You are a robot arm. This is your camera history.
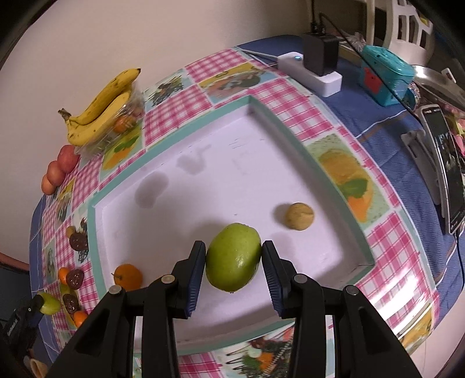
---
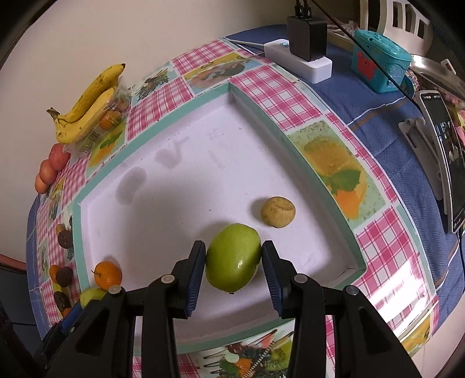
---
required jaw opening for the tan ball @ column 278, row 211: 2.6 cm
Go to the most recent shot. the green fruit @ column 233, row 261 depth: 10.8 cm
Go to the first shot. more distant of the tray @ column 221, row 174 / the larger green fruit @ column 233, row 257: the tray
